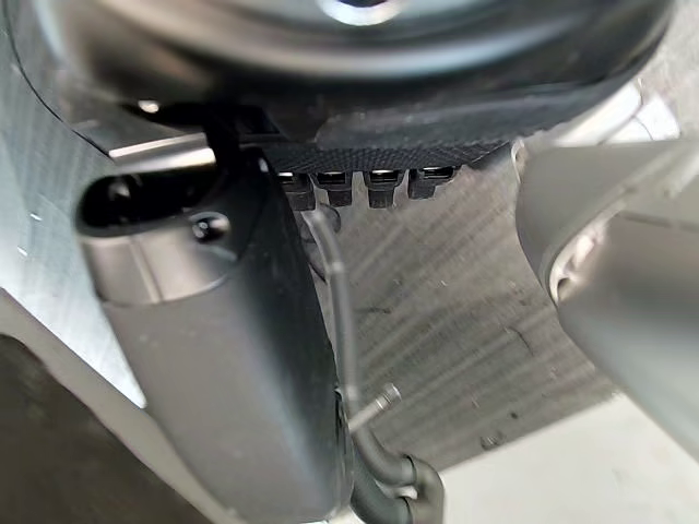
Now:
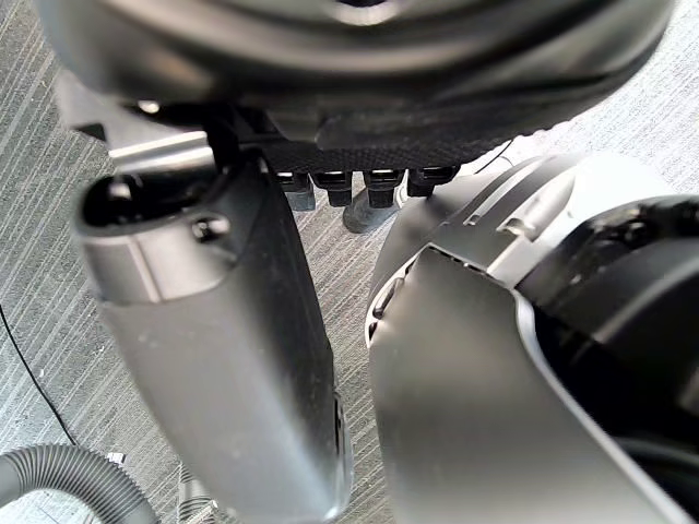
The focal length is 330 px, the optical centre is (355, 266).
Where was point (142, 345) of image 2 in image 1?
on the gripper
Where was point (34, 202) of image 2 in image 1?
hidden
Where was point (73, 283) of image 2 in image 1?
hidden
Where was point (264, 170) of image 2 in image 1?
on the gripper
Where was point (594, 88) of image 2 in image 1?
on the gripper
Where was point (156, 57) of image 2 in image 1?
on the gripper
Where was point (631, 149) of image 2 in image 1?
out of view
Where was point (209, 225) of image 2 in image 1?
on the gripper
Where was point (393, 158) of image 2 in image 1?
on the gripper
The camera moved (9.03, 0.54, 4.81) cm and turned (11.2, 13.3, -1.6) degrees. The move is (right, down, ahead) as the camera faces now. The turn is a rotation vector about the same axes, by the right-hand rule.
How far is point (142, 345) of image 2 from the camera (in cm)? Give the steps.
Same point in image 1: it moves with the camera, so can't triangulate
Depth by eye ≈ 4.4 cm
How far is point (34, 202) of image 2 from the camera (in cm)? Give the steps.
Same point in image 1: hidden, so can't triangulate
Depth by eye ≈ 64.9 cm
